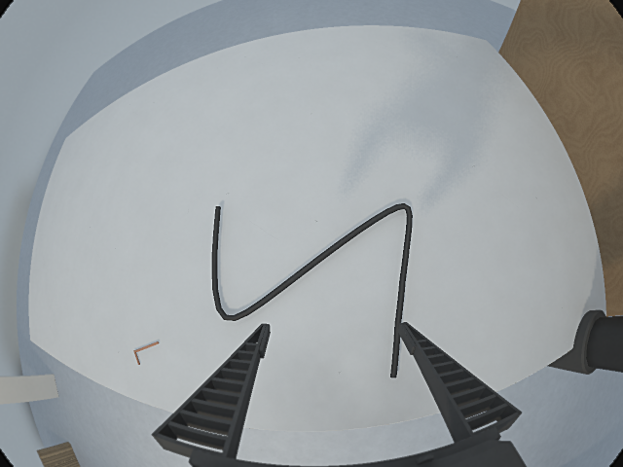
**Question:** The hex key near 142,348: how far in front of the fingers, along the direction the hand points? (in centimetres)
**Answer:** Roughly 6.0 cm

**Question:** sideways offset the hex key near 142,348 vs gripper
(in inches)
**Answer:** 8.5 in to the left

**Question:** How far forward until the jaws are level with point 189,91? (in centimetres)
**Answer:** Roughly 25.5 cm

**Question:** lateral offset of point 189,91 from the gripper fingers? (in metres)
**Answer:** 0.226 m to the left

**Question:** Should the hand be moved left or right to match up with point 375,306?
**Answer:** Right

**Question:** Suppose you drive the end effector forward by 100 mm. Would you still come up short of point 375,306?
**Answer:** No

